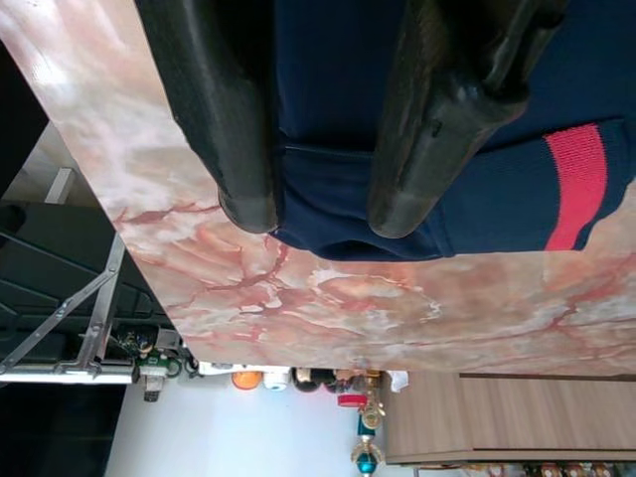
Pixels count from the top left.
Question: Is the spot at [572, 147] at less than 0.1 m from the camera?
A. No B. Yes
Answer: A. No

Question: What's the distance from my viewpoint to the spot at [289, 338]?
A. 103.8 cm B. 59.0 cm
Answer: B. 59.0 cm

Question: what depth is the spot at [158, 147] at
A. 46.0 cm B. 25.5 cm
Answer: B. 25.5 cm

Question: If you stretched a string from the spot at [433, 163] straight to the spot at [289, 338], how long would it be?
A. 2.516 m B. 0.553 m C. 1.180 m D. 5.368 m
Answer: B. 0.553 m

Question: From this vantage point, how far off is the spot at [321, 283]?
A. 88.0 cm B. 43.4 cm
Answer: B. 43.4 cm

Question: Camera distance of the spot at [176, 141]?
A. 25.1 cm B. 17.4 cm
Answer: A. 25.1 cm

